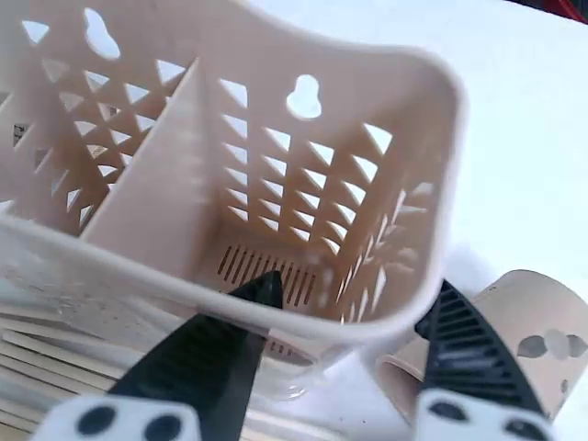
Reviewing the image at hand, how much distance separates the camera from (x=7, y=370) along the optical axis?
0.713ft

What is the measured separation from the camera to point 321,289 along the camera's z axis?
0.746 feet

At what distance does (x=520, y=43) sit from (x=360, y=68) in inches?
8.43

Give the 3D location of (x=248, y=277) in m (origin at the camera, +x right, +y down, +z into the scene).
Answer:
(-0.029, 0.031, 0.227)

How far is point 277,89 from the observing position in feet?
0.503

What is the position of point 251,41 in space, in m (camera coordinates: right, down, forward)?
(-0.017, -0.062, 0.143)

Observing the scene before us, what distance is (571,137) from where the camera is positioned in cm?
27.1

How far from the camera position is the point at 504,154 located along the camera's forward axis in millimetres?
265

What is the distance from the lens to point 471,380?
84 mm

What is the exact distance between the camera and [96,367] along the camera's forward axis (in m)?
0.221

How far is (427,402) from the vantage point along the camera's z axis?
0.078m

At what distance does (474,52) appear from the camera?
0.285 m

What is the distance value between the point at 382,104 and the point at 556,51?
221 millimetres

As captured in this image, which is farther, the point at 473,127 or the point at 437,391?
the point at 473,127

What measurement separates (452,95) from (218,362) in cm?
9.9

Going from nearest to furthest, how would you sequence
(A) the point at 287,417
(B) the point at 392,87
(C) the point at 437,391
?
(C) the point at 437,391 → (B) the point at 392,87 → (A) the point at 287,417

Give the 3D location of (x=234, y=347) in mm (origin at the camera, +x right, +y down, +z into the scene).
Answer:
(-16, 31, 101)

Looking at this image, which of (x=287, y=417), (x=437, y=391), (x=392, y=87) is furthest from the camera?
(x=287, y=417)

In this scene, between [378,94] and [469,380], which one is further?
[378,94]

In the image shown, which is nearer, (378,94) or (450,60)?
(378,94)

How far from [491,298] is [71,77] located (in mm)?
211

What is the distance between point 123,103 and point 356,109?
3.80 inches
